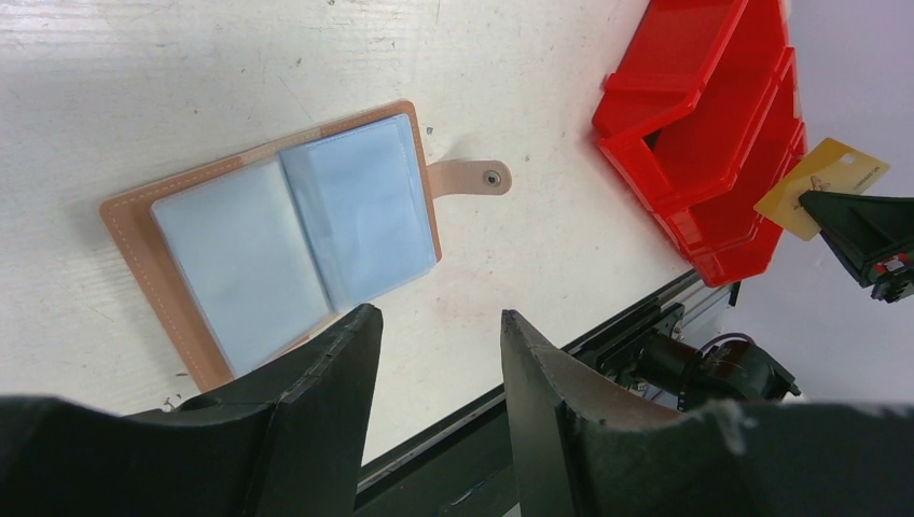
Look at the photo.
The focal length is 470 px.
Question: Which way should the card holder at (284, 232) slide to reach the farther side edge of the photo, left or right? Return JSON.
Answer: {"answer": "right"}

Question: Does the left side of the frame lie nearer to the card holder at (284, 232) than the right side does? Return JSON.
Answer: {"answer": "yes"}

